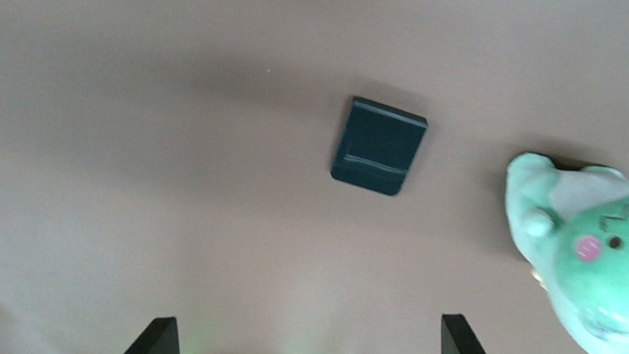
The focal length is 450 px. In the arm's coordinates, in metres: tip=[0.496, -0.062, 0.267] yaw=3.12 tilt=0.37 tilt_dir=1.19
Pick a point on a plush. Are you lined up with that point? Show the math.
Plush: pixel (615, 250)
Where the gripper would land: (364, 93)
Error right in the image: about 0.169 m
Error up in the image: about -0.048 m
Image right, in the arm's axes = (cos(yaw), sin(yaw)) = (cos(3.12), sin(3.12)) = (-1.000, 0.022)
Image up, in the arm's axes = (-sin(yaw), cos(yaw)) = (-0.022, -1.000)
Move = error right * image right + error up * image up = 0.169 * (-1.000, 0.022) + (-0.048) * (-0.022, -1.000) = (-0.168, 0.052) m
Goal = tip + move = (0.496, -0.062) + (-0.168, 0.052) = (0.328, -0.010) m
Length of the move = sqrt((-0.168)^2 + 0.052^2) = 0.176 m
Lined up (within 0.02 m)? 0.176 >= 0.02, so no
